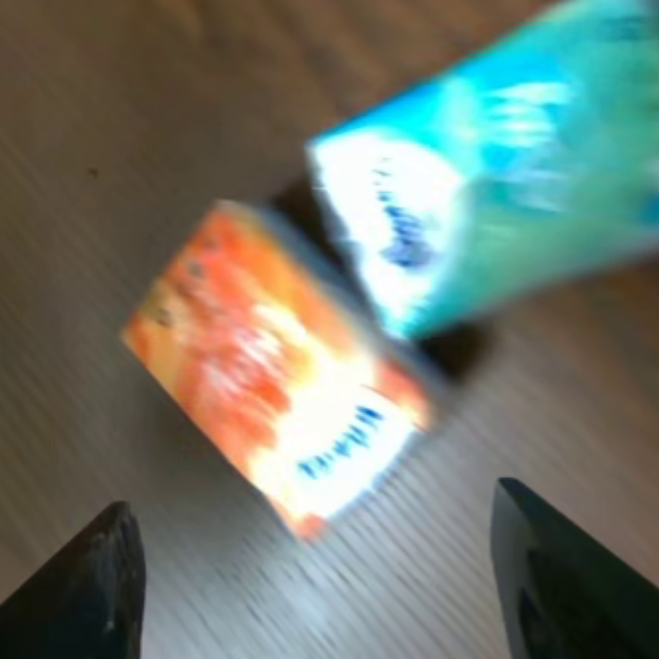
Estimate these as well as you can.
### How far forward along the gripper's pointing direction does the orange snack packet sit relative to the gripper's fingertips? Roughly is fine. Write numbers in words.
Six centimetres

